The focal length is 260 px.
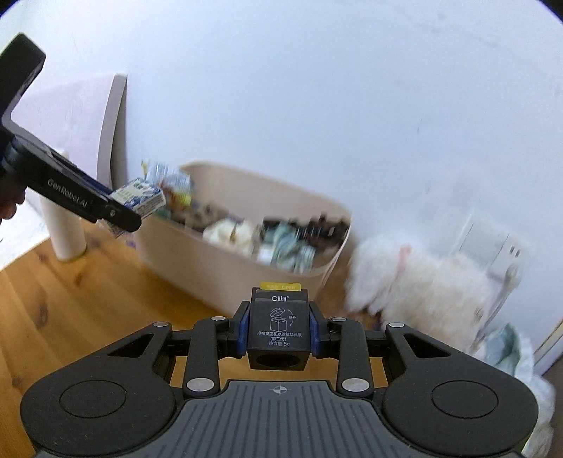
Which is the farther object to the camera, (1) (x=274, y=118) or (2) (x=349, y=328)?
(1) (x=274, y=118)

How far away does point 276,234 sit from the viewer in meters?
0.322

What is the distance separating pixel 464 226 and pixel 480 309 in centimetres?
14.9

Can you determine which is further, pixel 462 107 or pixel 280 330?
pixel 462 107

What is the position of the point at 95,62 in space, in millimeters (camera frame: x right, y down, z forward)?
(-535, -531, 474)

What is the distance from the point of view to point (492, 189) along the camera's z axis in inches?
11.52

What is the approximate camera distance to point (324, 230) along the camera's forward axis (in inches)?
12.24

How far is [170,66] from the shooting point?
42.0cm

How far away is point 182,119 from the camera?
1.541 feet

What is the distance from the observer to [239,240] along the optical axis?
11.35 inches

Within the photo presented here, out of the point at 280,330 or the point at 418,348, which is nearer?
the point at 418,348

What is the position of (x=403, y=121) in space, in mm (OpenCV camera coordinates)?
(182, -179, 318)

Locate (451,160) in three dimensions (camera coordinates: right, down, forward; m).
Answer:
(0.254, -0.124, 0.306)

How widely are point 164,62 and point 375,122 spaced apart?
45.3cm

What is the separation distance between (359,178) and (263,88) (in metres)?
0.221

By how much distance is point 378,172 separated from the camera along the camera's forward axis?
368 millimetres

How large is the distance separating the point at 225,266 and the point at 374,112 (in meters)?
0.300

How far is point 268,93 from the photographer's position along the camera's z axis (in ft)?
1.252

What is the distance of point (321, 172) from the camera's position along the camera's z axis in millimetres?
407

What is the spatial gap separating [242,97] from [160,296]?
35.1cm

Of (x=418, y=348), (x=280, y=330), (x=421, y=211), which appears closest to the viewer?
(x=418, y=348)

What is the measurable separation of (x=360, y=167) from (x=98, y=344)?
0.439m

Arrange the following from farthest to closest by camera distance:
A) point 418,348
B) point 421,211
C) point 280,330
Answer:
point 421,211, point 280,330, point 418,348
